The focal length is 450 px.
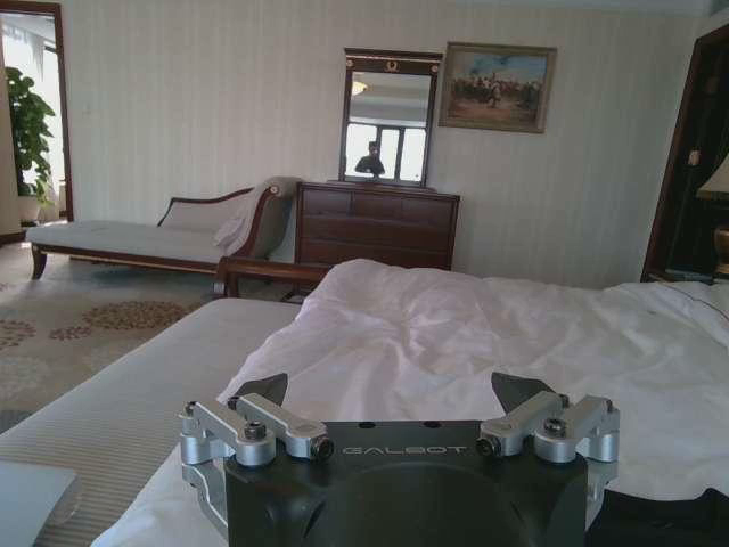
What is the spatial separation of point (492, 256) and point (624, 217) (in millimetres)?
1043

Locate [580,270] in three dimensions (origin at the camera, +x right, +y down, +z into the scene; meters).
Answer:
(1.715, -0.069, 3.587)

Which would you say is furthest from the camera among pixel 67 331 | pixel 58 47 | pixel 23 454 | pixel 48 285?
pixel 58 47

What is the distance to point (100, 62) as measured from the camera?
359.1 centimetres

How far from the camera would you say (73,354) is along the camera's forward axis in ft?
7.013

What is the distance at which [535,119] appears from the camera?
337.9cm

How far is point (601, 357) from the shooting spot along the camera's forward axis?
0.967m

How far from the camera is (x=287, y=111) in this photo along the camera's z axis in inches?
139.42

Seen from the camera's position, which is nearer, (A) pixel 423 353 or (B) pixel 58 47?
(A) pixel 423 353

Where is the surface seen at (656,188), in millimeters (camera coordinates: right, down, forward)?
(2213, -691, 3399)

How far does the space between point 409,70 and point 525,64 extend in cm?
85.8

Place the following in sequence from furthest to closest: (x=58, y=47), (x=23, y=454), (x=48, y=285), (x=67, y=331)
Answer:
(x=58, y=47), (x=48, y=285), (x=67, y=331), (x=23, y=454)

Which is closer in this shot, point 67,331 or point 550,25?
point 67,331

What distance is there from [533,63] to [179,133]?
2819mm

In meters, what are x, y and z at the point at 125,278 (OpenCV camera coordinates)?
(-1.864, -0.005, 3.463)

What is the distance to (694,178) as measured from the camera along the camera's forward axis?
3187 millimetres

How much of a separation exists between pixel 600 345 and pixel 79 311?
2.829m

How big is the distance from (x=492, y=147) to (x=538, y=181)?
44.4 centimetres

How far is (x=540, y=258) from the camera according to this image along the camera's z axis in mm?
3599

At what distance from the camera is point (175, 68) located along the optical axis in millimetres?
3550

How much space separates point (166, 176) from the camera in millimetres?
3743

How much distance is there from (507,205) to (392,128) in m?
1.087
